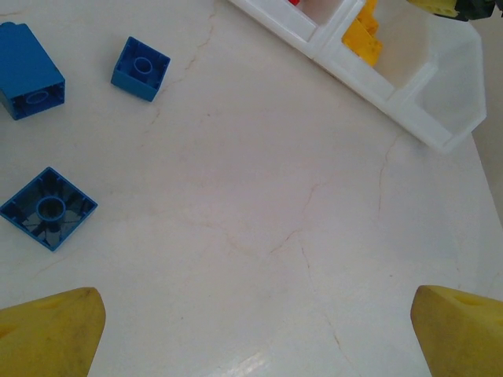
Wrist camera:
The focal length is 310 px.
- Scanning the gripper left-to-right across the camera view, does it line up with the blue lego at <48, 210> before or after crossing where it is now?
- before
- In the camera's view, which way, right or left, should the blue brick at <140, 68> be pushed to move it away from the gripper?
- left
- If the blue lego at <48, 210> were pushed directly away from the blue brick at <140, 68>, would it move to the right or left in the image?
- left
